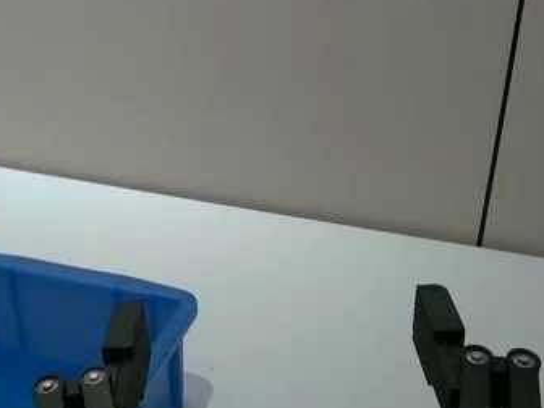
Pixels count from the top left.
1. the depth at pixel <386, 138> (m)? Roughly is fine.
About 0.55 meters.
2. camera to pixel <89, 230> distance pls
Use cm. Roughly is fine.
57 centimeters, roughly.
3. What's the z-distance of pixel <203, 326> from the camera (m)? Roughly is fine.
Its depth is about 0.46 meters.
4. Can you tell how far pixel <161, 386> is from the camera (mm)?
About 362 millimeters.
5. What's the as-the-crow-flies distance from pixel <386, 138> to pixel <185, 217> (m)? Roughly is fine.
approx 0.20 meters
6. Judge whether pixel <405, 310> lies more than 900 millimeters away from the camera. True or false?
False.
